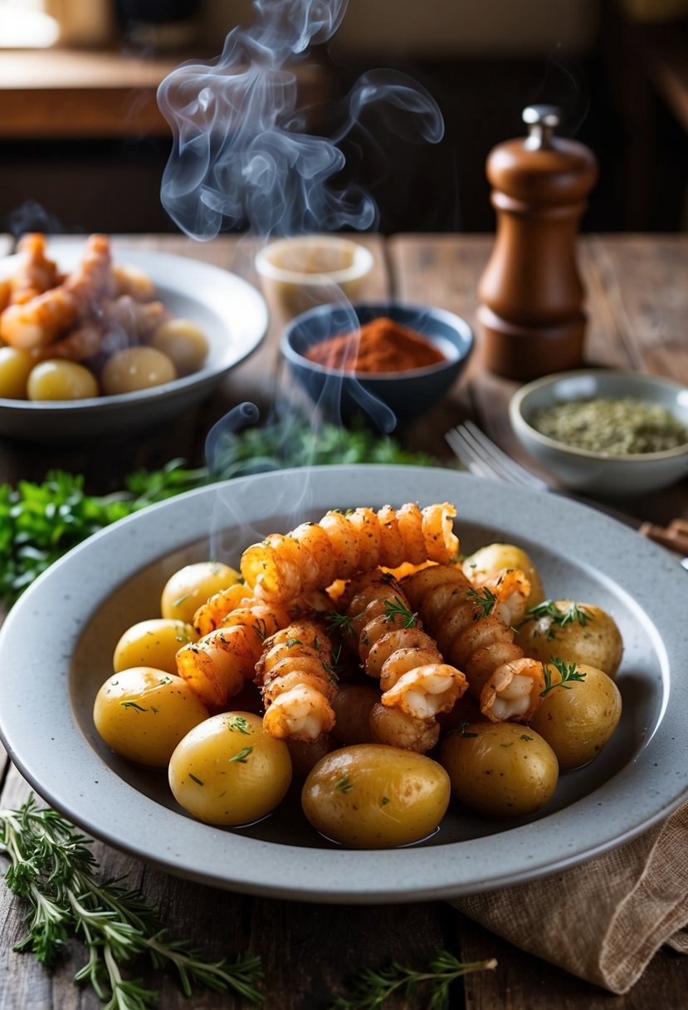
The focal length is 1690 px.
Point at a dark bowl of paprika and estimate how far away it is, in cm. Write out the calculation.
Pixel: (378, 358)
Edges: (286, 360), (468, 358)
Size in the image = sqrt((468 - 286)**2 + (360 - 358)**2) = 182 px
Actual size ~ 10.7 cm
Depth = focal length * actual size / size in the image = 1690 * 10.7 / 182 = 99.4 cm
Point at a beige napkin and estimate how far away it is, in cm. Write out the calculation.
Pixel: (599, 908)
Edges: (495, 932), (686, 884)
Size in the image = sqrt((686 - 495)**2 + (932 - 884)**2) = 197 px
Actual size ~ 8.0 cm
Depth = focal length * actual size / size in the image = 1690 * 8.0 / 197 = 68.6 cm
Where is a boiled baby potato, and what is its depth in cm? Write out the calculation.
Pixel: (375, 796)
Edges: (300, 797), (449, 795)
Size in the image = sqrt((449 - 300)**2 + (797 - 795)**2) = 149 px
Actual size ~ 5.9 cm
Depth = focal length * actual size / size in the image = 1690 * 5.9 / 149 = 66.9 cm
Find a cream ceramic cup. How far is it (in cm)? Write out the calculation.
Pixel: (312, 272)
Edges: (261, 280), (373, 262)
Size in the image = sqrt((373 - 261)**2 + (280 - 262)**2) = 113 px
Actual size ~ 7.7 cm
Depth = focal length * actual size / size in the image = 1690 * 7.7 / 113 = 115.2 cm
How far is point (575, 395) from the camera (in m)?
1.00
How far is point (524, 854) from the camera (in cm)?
65.5
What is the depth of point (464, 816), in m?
0.70
